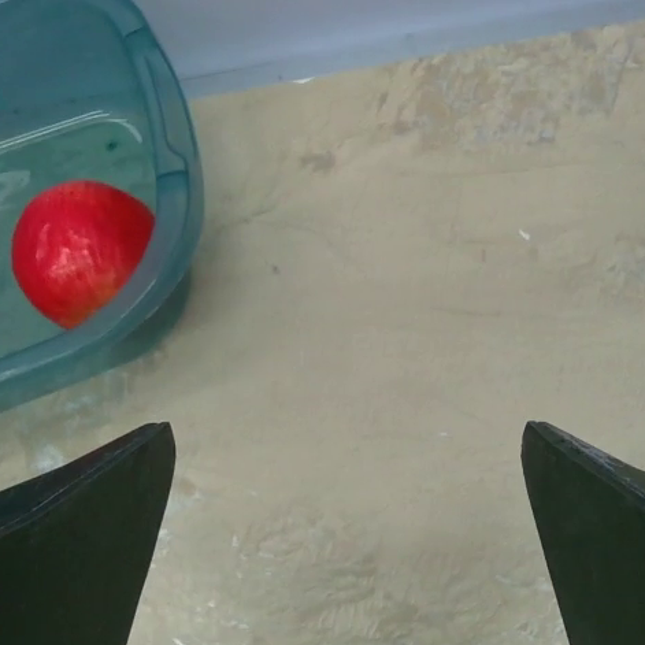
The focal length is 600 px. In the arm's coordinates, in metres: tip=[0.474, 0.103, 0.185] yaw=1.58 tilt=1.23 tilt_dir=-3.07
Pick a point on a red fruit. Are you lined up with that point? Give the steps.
Red fruit: at (86, 225)
Going straight down, the gripper lands at: (401, 520)
Gap right in the picture ≈ -0.143 m
Gap up in the picture ≈ 0.131 m
Picture right, in the arm's axes = (cos(yaw), sin(yaw)) = (cos(1.58), sin(1.58)) = (-0.009, 1.000)
Picture up, in the arm's axes = (-sin(yaw), cos(yaw)) = (-1.000, -0.009)
Move = gap right * picture right + gap up * picture up = -0.143 * (-0.009, 1.000) + 0.131 * (-1.000, -0.009) = (-0.130, -0.144) m
Goal = tip + move = (0.474, 0.103) + (-0.130, -0.144) = (0.344, -0.041) m
Length of the move = sqrt((-0.130)^2 + (-0.144)^2) = 0.194 m
Lined up (within 0.02 m)? 0.194 >= 0.02, so no
